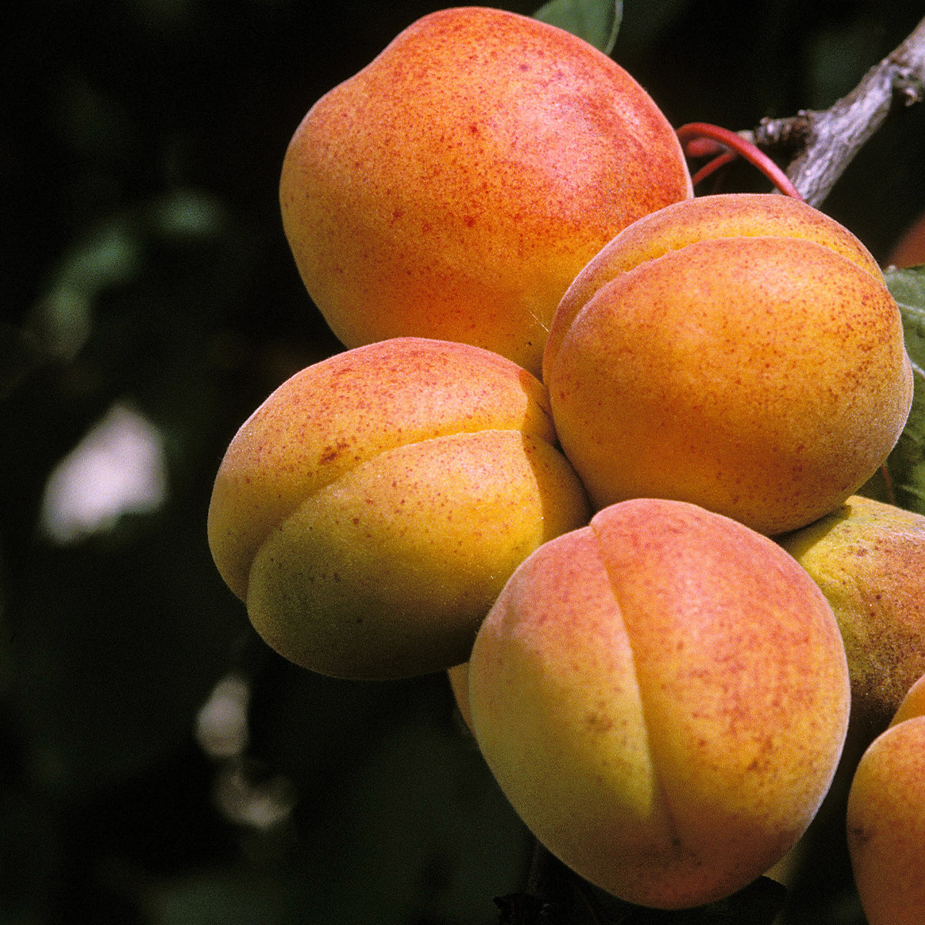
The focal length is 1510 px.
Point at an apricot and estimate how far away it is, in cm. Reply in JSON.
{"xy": [471, 181], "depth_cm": 19.3}
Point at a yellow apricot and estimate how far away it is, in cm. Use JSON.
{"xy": [662, 701], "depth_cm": 15.0}
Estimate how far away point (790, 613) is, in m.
0.157
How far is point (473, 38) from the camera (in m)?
0.205
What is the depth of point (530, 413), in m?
0.182
